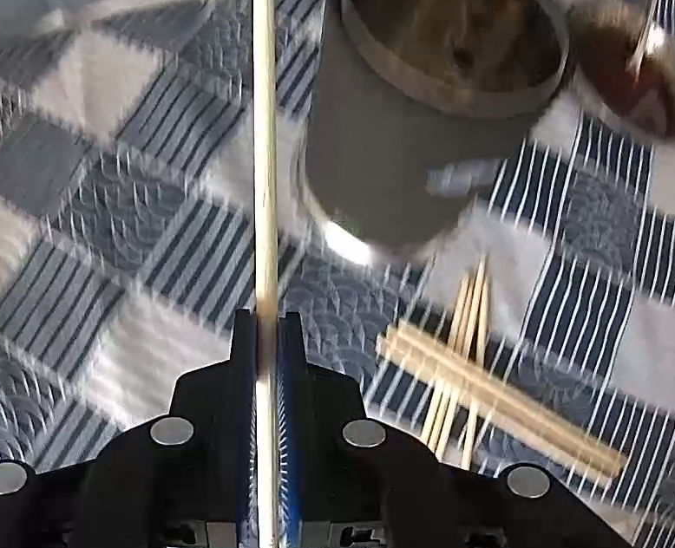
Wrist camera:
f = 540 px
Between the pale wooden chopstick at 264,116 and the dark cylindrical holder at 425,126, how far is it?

Roughly 7.4 cm in a straight line.

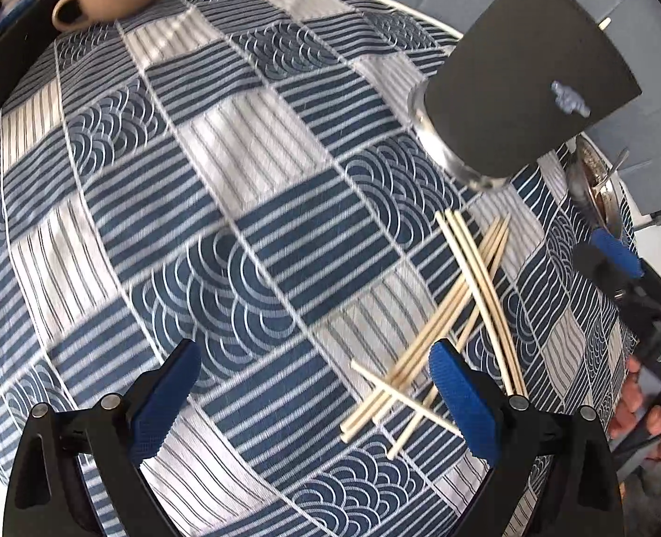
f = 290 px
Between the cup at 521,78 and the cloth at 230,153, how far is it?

Roughly 17.6 cm in a straight line.

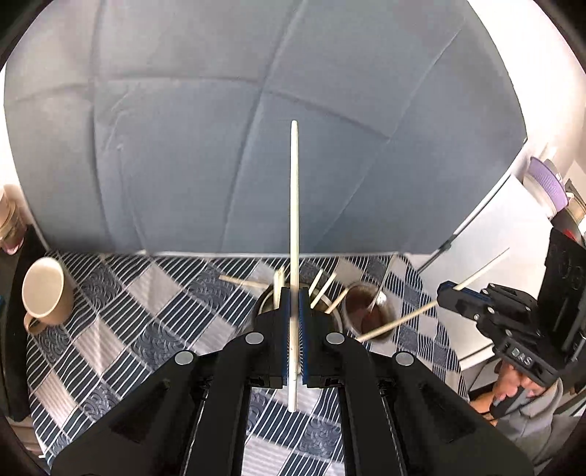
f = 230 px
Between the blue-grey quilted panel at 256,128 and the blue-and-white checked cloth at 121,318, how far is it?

Roughly 34.0 cm in a straight line.

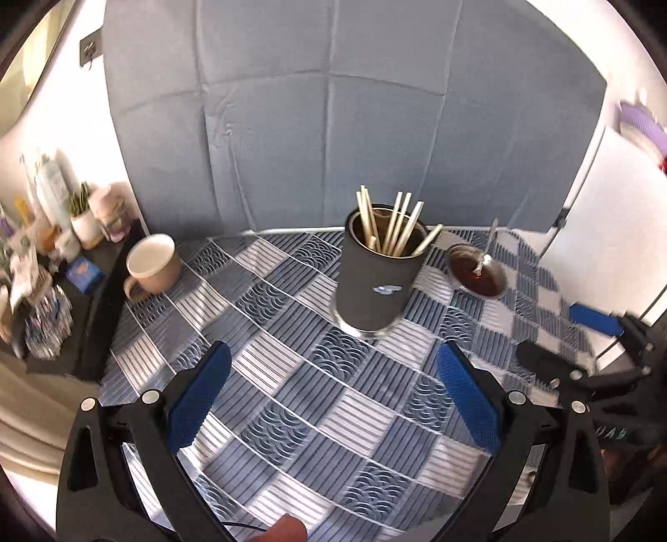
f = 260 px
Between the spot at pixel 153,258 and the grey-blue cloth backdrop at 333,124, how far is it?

Roughly 37.8 cm in a straight line.

